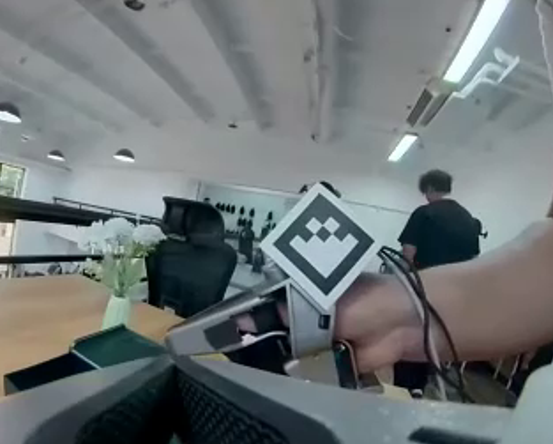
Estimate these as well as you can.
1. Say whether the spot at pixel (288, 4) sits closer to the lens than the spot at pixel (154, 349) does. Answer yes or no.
No
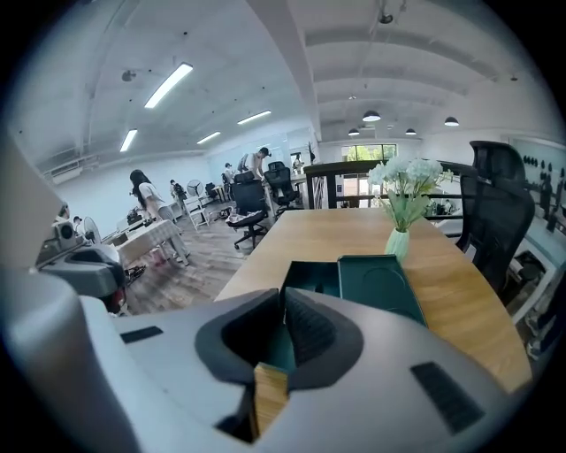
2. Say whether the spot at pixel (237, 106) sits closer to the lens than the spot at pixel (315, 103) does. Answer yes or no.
No
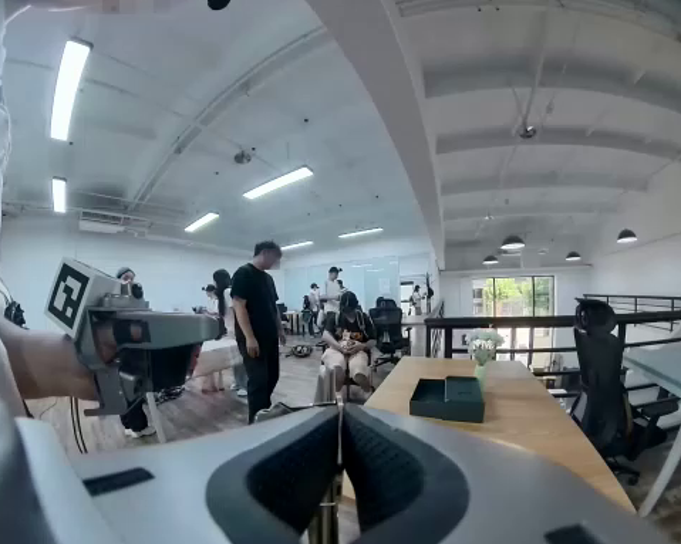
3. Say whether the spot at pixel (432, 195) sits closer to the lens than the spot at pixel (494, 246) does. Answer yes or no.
Yes
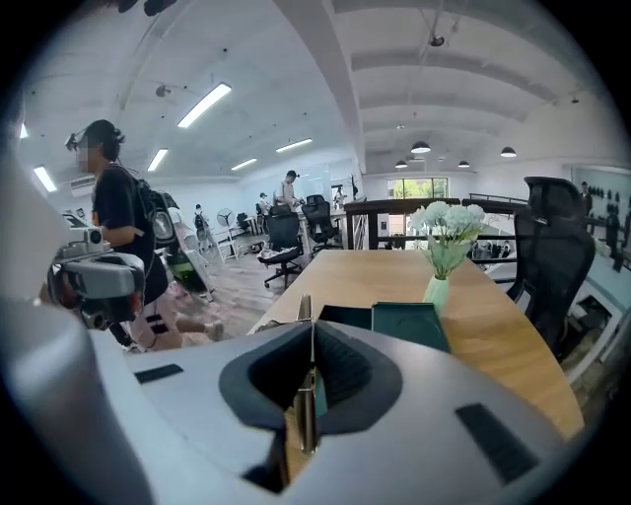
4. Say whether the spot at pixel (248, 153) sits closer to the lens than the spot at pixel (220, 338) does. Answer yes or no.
No
